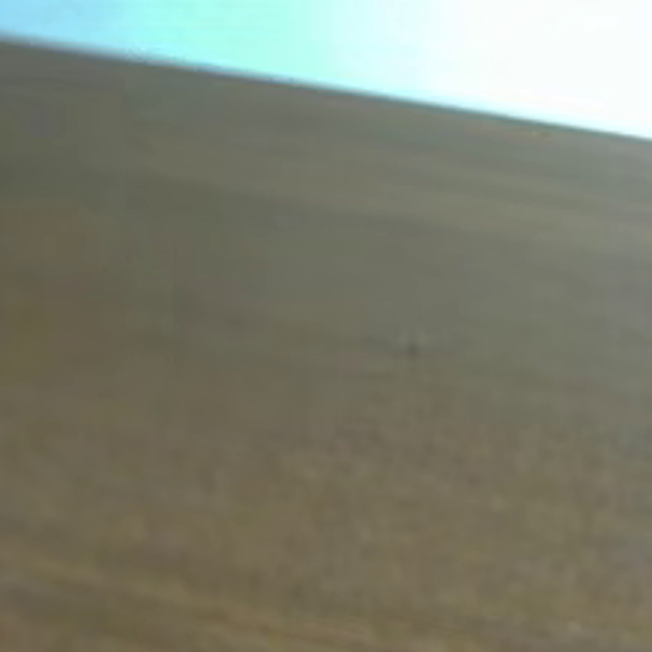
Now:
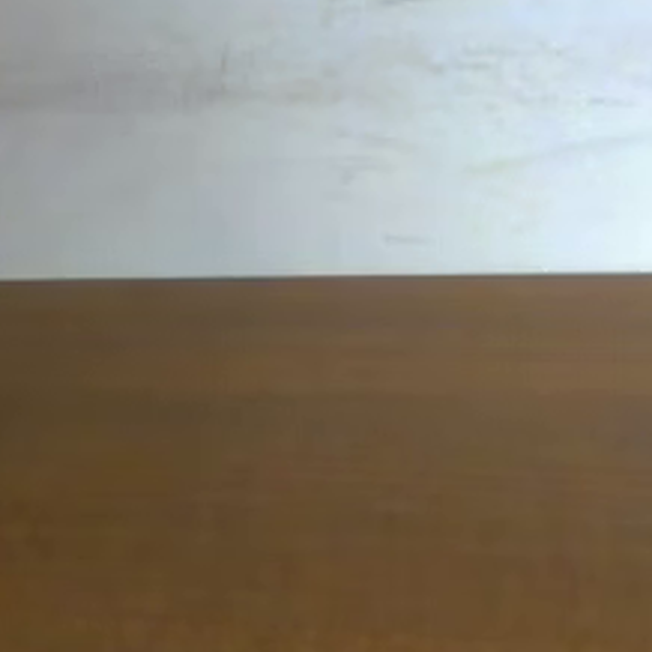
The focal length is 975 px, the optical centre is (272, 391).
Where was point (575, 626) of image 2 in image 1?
[592, 489]
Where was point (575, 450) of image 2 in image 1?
[615, 313]
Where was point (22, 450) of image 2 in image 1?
[28, 219]
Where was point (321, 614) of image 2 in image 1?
[328, 435]
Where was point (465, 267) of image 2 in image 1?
[522, 107]
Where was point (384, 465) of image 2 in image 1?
[412, 295]
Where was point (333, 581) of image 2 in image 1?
[344, 404]
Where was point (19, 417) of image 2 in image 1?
[28, 185]
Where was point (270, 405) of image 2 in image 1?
[298, 215]
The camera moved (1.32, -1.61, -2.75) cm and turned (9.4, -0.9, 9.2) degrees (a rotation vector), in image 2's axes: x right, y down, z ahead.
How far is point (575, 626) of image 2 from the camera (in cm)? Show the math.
In image 1: (592, 489)
Lens distortion: small
Without the rotation = (592, 489) rotated by (-9.4, 0.9, -9.2) degrees = (643, 599)
Shift in x = 643 - 575 = 68 px
Pixels from centre = 643 - 272 = 371 px
Depth = (focal length * move right - pixels from centre * move ahead) / shift = (975 * 1.32 - 371 * (-2.75)) / 68 = (1287 - (-1020.25)) / 68 = 2307.25 / 68 = 33.9 cm
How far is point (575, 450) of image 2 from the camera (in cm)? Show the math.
In image 1: (615, 313)
Lens distortion: small
Without the rotation = (615, 313) rotated by (-9.4, 0.9, -9.2) degrees = (627, 417)
Shift in x = 627 - 575 = 52 px
Pixels from centre = 627 - 272 = 355 px
Depth = (focal length * move right - pixels from centre * move ahead) / shift = (975 * 1.32 - 355 * (-2.75)) / 52 = (1287 - (-976.25)) / 52 = 2263.25 / 52 = 43.5 cm
